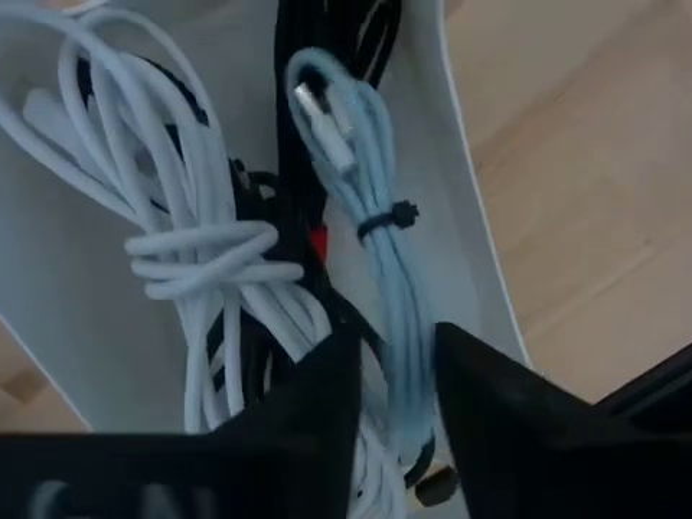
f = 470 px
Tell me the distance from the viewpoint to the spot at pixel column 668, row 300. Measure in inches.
8.6
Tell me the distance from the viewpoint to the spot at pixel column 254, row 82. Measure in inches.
6.9
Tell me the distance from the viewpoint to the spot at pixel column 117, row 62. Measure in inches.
4.7
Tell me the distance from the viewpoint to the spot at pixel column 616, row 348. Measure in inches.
9.0
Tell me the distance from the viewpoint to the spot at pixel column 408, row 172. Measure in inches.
7.5
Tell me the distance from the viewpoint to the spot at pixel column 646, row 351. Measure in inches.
9.0
